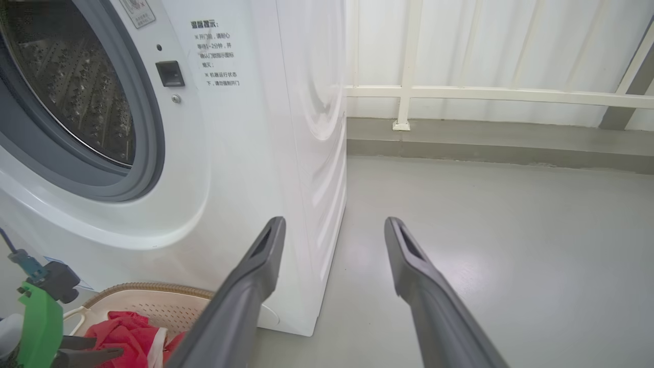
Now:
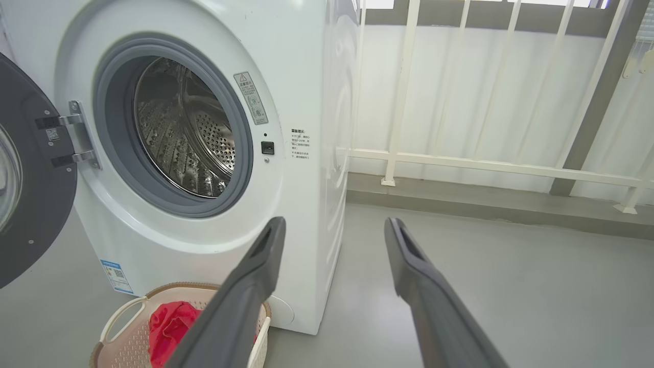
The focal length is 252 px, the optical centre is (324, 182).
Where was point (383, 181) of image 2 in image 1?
[395, 125]
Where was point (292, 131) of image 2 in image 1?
[193, 26]
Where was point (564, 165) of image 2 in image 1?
[628, 90]
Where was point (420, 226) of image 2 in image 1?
[442, 179]
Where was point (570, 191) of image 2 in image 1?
[626, 124]
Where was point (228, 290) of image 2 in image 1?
on the gripper
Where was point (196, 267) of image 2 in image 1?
[140, 264]
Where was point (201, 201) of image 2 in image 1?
[124, 175]
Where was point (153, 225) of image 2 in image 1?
[74, 213]
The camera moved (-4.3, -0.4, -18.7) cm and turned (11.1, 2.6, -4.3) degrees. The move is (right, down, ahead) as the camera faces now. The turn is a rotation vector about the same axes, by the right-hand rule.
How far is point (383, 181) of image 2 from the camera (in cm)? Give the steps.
In image 1: (395, 125)
Lens distortion: small
Without the rotation = (395, 125) rotated by (-11.1, -2.6, 4.3) degrees = (383, 180)
Shift in y = 180 - 181 = -1 px, too small to triangulate
Estimated depth ≈ 117.7 cm
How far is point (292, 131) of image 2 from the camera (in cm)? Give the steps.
In image 1: (193, 26)
Lens distortion: small
Without the rotation = (193, 26) rotated by (-11.1, -2.6, 4.3) degrees = (201, 76)
Shift in x = 201 - 292 = -91 px
Pixels from centre = 201 - 324 = -123 px
Depth = (focal length * move right - pixels from centre * move ahead) / shift = (252 * (-4.3) - (-123) * (-18.7)) / (-91) = (-1083.6 - 2300.1) / (-91) = -3383.7 / (-91) = 37.2 cm
